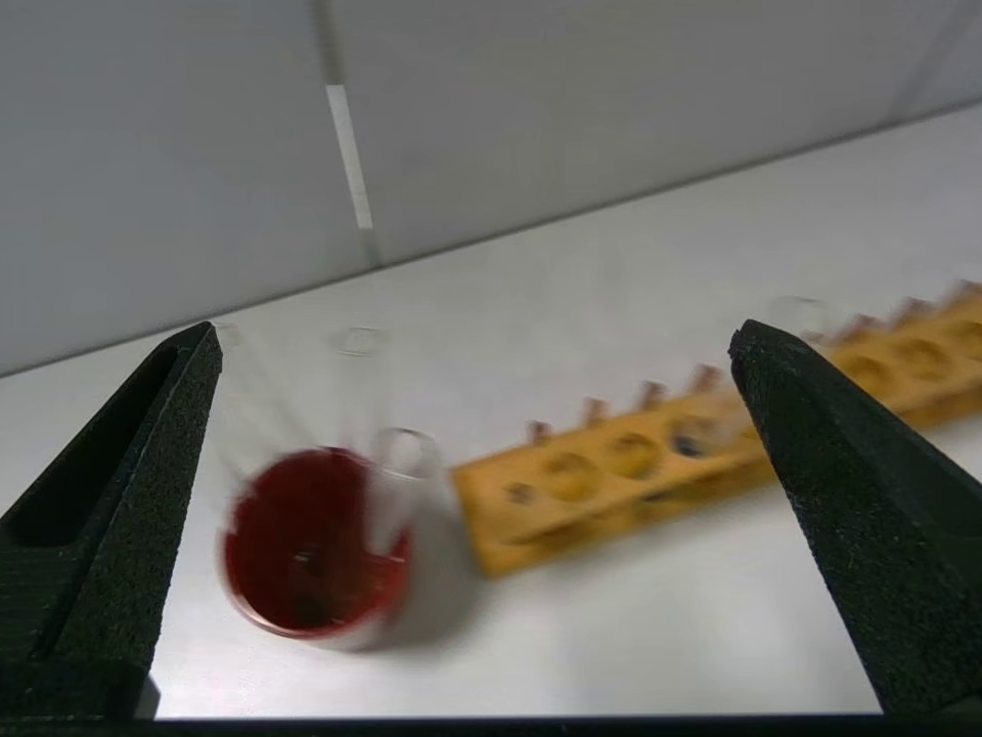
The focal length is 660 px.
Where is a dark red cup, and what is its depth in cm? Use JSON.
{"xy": [314, 590], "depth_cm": 34.2}
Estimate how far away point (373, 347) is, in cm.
42.9
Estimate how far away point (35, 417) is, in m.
0.427
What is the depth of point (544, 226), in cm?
46.5
